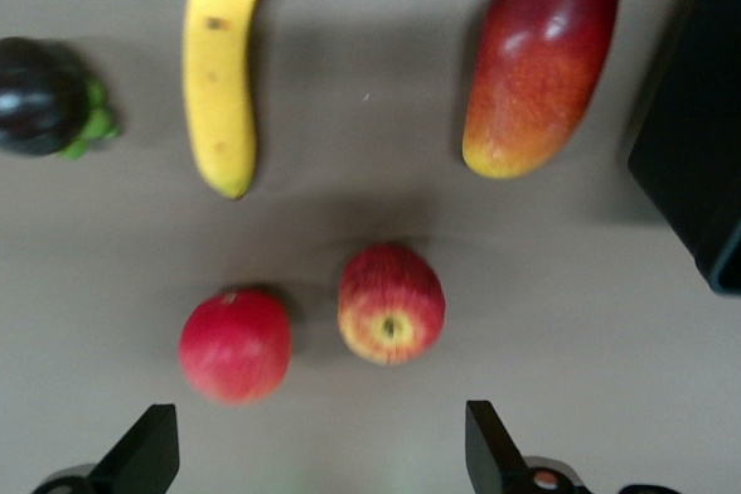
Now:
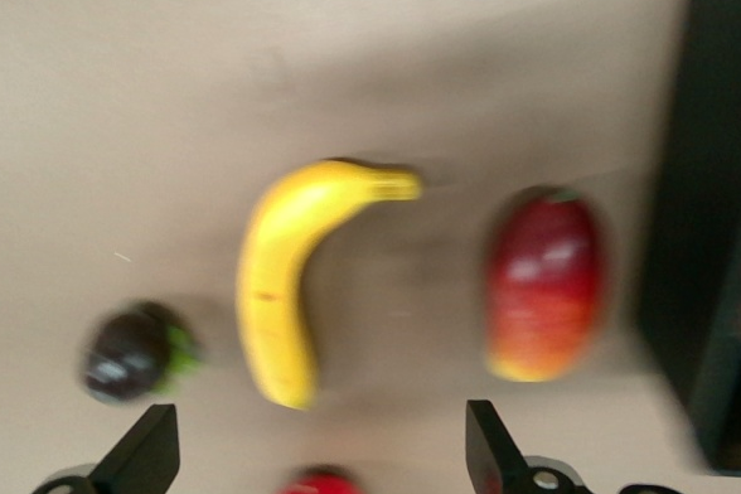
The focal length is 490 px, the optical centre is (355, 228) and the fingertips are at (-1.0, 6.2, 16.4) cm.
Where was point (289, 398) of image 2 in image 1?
[219, 176]
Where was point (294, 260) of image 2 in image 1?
out of view
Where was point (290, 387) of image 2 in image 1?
[223, 159]
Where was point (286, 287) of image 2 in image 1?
[241, 15]
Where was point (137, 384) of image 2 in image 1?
[39, 134]
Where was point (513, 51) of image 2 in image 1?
out of view
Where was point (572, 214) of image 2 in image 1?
out of view
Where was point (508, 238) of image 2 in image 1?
out of view
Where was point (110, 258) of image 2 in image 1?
out of view
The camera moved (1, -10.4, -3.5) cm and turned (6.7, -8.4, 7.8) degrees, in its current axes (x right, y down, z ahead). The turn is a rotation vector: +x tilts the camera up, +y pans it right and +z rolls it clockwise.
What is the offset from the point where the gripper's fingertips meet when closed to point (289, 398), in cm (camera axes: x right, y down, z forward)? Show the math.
Same point in image 1: (219, 176)
Lens distortion: small
Corrected for the turn = (219, 176) rotated by (-6.7, 8.4, -7.8) degrees = (292, 248)
Shift in y = 248 - 398 = -150 px
Pixels from centre = 248 - 228 = 20 px
Depth = (focal length * move down - pixels from centre * move ahead) / shift = (490 * (-10.4) - 20 * (-3.5)) / (-150) = (-5096 - (-70)) / (-150) = -5026 / (-150) = 33.5 cm
Right of the camera = (x - centre x) * depth / focal length = (289 - 355) * 33.5 / 490 = -4.5 cm
Down from the camera = (y - centre y) * depth / focal length = (398 - 228) * 33.5 / 490 = 11.6 cm
Offset = (right, down, depth) - fingertips = (-4.5, 11.6, 33.5) - (-1.0, 6.2, 16.4) = (-3.5, 5.4, 17.1) cm
Is that point where the fingertips would close? no
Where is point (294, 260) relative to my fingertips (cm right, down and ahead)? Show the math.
Same point in image 1: out of view, so can't triangulate
Depth ≈ 28.5 cm
Right of the camera = (x - centre x) * depth / focal length = (294 - 355) * 28.5 / 490 = -3.5 cm
Down from the camera = (y - centre y) * depth / focal length = (260 - 228) * 28.5 / 490 = 1.9 cm
Offset = (right, down, depth) - fingertips = (-3.5, 1.9, 28.5) - (-1.0, 6.2, 16.4) = (-2.5, -4.3, 12.1) cm
Is that point where the fingertips would close? no
